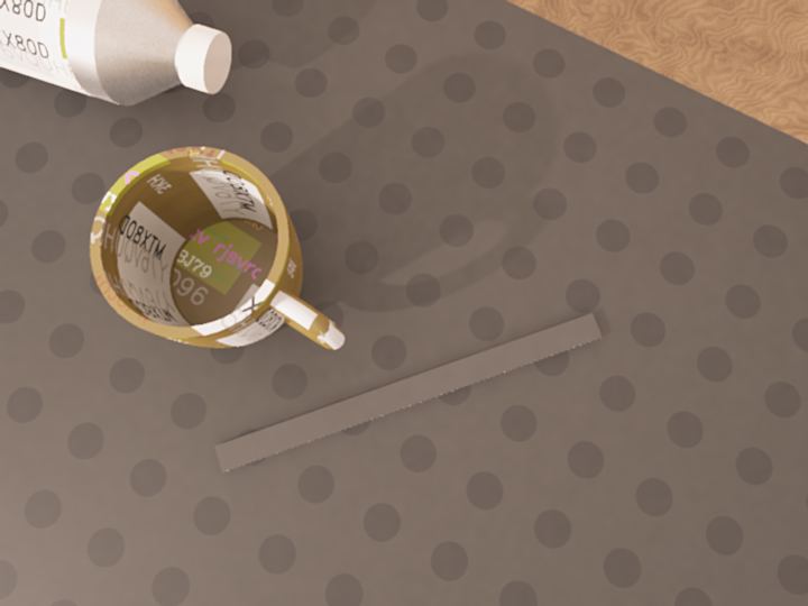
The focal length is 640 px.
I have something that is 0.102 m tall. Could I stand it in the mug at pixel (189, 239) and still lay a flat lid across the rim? nope
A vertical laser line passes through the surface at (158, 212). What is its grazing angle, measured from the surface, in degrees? 3 deg
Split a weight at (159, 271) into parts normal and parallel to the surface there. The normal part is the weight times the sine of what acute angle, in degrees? 9 deg
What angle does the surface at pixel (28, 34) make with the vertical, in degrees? 42 deg
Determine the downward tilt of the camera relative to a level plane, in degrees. 79 deg
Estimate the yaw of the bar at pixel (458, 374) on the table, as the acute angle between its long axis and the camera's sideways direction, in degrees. 19 deg
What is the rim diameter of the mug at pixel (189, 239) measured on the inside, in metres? 0.073 m
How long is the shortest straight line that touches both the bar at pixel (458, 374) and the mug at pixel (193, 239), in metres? 0.032 m
